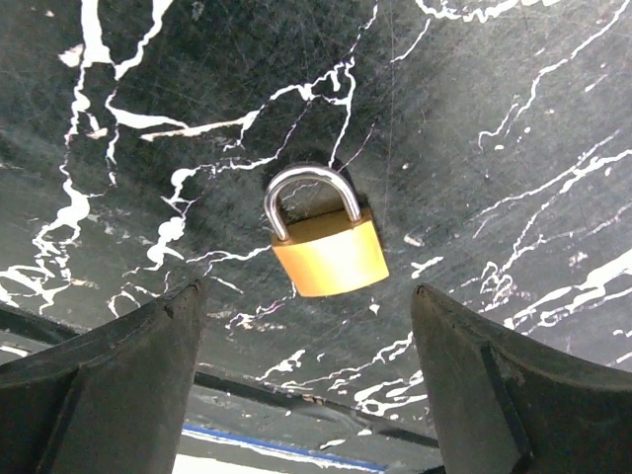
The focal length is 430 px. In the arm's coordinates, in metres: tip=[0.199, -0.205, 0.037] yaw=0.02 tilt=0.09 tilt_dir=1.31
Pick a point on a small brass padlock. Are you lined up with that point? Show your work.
Small brass padlock: pixel (328, 249)
Where the gripper would land: (306, 270)
Offset right in the picture ≈ 0.008 m
Offset up in the picture ≈ 0.011 m
Picture right, in the arm's axes = (cos(yaw), sin(yaw)) = (cos(0.02), sin(0.02)) = (1.000, 0.020)
Picture up, in the arm's axes = (-sin(yaw), cos(yaw)) = (-0.020, 1.000)
Move = offset right × picture right + offset up × picture up = 0.008 × (1.000, 0.020) + 0.011 × (-0.020, 1.000) = (0.008, 0.011) m
Goal = tip + move = (0.199, -0.205) + (0.008, 0.011) = (0.207, -0.194) m
Distance to move = √(0.008² + 0.011²) = 0.014 m
Lined up (within 0.02 m)? 0.014 < 0.02, so yes
